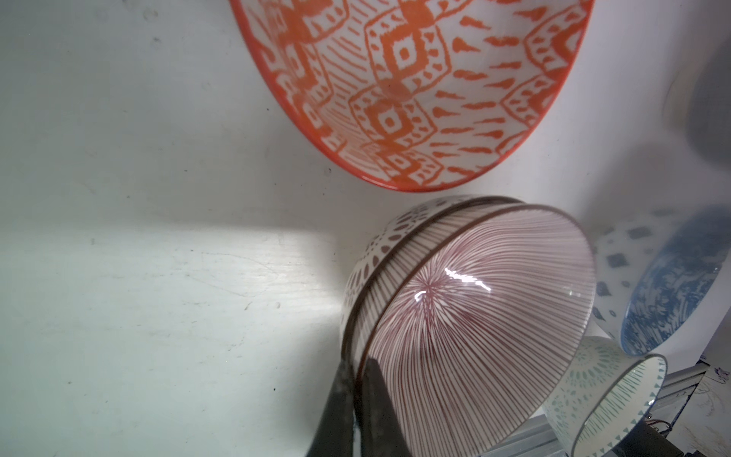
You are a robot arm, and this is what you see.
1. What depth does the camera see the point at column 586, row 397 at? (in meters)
Approx. 0.206 m.
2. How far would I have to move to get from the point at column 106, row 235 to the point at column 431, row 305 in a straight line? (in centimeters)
Approx. 16.4 cm.
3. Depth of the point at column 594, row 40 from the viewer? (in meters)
Approx. 0.162 m.
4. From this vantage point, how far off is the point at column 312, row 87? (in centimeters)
Approx. 9.6 cm.
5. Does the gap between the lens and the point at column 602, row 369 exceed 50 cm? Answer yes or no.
No.
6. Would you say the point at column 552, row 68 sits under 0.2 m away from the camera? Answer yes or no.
Yes.
